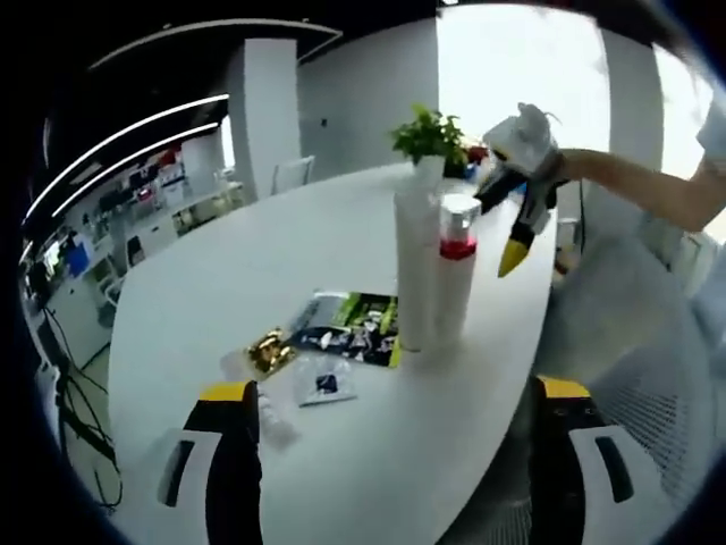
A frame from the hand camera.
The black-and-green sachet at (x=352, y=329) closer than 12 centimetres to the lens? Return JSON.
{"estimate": false}
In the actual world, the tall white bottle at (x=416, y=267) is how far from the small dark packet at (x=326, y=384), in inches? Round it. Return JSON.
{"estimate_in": 6}
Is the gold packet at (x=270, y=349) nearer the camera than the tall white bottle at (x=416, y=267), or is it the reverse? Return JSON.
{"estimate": "tall white bottle"}
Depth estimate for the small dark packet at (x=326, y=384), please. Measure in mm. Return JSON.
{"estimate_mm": 234}
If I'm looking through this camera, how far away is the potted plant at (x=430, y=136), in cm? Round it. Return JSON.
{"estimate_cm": 92}
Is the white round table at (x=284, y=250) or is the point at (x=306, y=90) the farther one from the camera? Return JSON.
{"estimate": "point at (x=306, y=90)"}
